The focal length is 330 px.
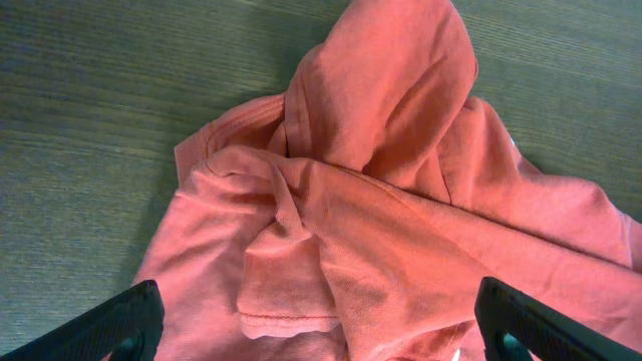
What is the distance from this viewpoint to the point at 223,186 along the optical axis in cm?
16.0

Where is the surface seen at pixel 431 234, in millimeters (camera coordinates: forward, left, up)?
(190, -65, -31)

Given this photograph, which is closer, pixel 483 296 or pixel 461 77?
pixel 483 296

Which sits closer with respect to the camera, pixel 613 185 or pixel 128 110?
pixel 128 110

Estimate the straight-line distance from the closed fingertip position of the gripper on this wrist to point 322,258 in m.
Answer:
0.067

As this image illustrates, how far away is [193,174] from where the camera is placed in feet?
0.517

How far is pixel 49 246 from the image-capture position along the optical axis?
168 mm

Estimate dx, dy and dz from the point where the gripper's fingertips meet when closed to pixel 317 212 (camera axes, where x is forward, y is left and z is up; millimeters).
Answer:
(58, 1, 19)

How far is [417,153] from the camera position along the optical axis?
0.597 ft

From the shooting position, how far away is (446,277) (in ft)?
0.621

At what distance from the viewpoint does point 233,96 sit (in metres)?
0.197

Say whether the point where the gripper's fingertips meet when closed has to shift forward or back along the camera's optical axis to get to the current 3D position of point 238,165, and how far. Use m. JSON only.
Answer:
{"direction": "forward", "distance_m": 0.058}

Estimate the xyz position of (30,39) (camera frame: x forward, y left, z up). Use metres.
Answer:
(0.174, 0.156, 0.076)

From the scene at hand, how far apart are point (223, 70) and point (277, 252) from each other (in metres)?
0.113

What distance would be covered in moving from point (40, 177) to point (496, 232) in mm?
263

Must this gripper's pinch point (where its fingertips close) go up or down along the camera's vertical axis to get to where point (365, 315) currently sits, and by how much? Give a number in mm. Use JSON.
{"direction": "down", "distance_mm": 32}

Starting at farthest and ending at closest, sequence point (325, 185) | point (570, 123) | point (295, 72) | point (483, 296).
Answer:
point (570, 123), point (295, 72), point (325, 185), point (483, 296)

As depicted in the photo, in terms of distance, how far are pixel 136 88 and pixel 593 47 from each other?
0.351 m

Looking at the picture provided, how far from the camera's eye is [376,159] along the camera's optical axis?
0.189m

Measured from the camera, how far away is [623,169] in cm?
26.9

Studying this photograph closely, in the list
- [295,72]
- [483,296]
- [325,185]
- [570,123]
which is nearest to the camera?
[483,296]

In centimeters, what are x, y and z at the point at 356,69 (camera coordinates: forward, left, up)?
(16.8, -1.8, 5.8)

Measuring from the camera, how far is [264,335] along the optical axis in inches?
6.71

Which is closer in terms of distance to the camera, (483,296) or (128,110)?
(483,296)

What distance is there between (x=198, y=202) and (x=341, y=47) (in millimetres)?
107

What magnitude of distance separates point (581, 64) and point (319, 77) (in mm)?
243

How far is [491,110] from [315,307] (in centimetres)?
16.6
